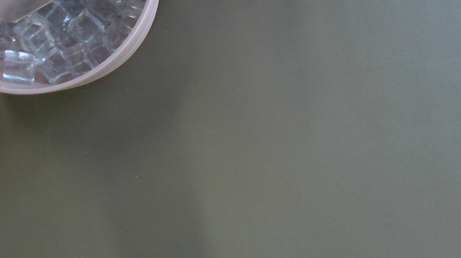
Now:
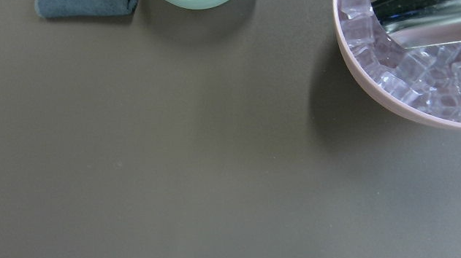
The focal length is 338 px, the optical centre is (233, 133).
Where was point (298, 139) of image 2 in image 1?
[3, 127]
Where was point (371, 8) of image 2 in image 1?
out of view
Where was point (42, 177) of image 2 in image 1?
out of view
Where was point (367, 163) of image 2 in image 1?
[68, 129]
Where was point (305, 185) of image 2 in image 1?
[23, 167]
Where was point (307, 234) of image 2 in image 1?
[39, 209]
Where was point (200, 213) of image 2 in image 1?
out of view
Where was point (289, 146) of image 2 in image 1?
out of view
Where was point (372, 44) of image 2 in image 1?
out of view
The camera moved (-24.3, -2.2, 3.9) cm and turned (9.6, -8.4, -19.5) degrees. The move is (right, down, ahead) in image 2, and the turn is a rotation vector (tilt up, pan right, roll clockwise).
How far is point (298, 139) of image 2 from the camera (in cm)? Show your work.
In image 1: (3, 127)
Lens distortion: small
Without the rotation = (3, 127) rotated by (-9.6, 8.4, 19.5) degrees = (74, 119)
Shift in x = 74 − 298 = -224 px
Pixels from centre = 74 − 233 = -159 px
Depth = (focal length × move right − pixels from centre × move ahead) ÷ shift = (338 × (-24.3) − (-159) × 3.9) ÷ (-224) = (-8213.4 − (-620.1)) ÷ (-224) = -7593.3 ÷ (-224) = 33.9 cm
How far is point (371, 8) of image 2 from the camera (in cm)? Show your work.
In image 1: out of view, so can't triangulate
Depth by eye ≈ 27.1 cm
